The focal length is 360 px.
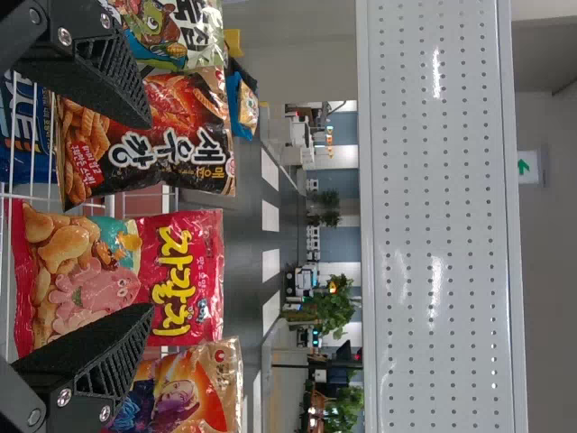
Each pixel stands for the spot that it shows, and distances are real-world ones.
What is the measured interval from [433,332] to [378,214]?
0.161m

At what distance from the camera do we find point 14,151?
1.331 ft

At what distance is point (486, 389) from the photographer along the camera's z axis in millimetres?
427

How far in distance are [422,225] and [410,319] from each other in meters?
0.119

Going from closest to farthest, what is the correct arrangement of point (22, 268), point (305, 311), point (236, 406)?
1. point (22, 268)
2. point (236, 406)
3. point (305, 311)

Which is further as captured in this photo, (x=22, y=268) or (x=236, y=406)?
(x=236, y=406)

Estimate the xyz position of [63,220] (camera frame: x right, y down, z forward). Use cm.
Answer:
(-23.2, 0.6, 35.7)

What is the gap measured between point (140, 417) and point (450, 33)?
58.8 cm

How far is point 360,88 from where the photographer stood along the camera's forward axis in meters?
0.458

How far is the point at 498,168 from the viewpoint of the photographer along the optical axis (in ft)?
1.437

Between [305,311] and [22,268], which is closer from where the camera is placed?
[22,268]

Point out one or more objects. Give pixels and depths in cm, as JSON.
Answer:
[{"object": "perforated white panel", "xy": [442, 216], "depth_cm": 44.3}, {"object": "red bag", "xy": [117, 280], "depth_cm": 36.8}]

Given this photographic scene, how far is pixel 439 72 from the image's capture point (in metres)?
0.449

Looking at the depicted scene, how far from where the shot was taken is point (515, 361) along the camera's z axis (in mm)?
424

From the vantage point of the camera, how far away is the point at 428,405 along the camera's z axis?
16.98 inches

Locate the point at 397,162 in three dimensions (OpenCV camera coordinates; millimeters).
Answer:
(133, -66, 451)

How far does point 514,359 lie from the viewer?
0.425 m

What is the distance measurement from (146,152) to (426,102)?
13.68 inches
